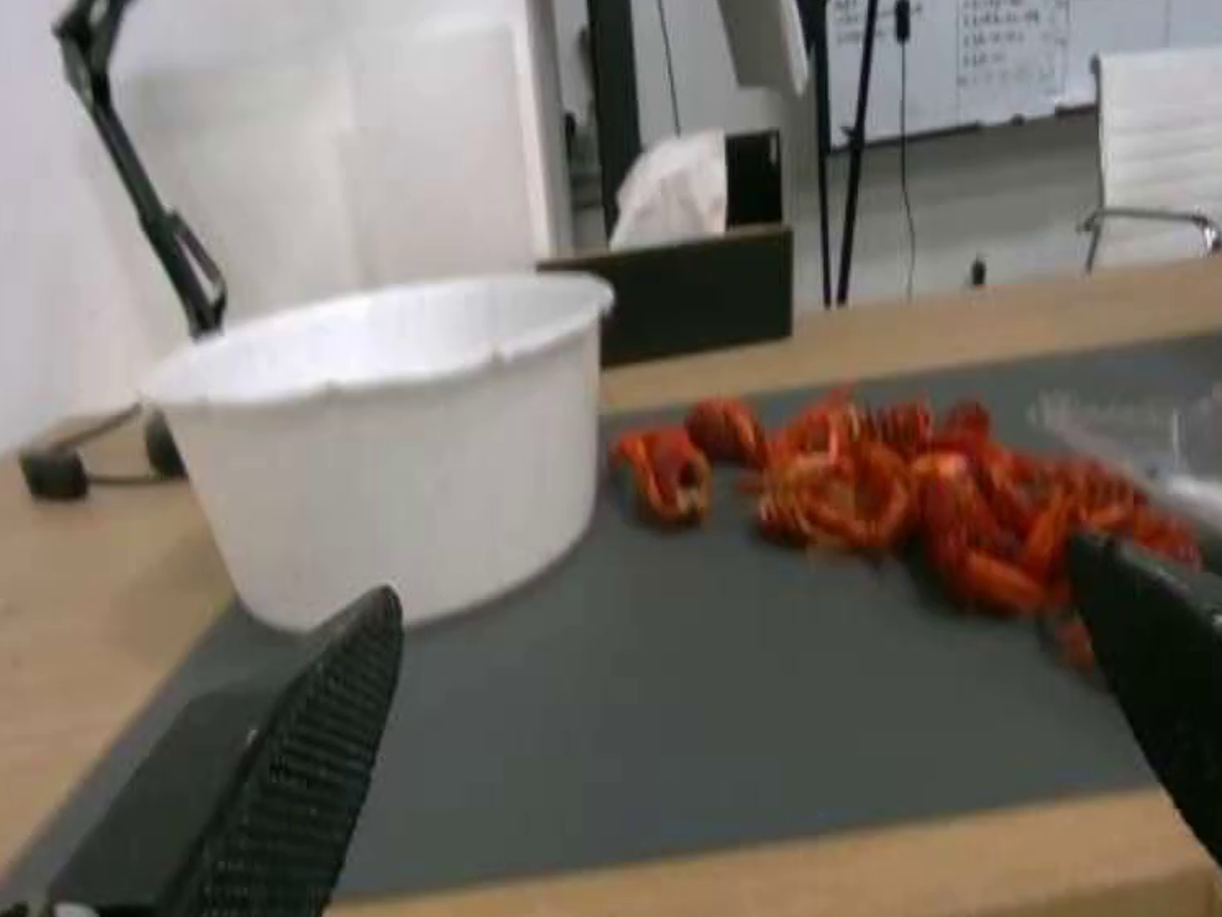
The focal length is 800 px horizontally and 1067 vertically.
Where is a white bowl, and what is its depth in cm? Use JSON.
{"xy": [396, 435], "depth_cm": 31.3}
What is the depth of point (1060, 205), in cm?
285.2
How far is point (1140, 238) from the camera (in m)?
1.842
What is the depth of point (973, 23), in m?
2.460
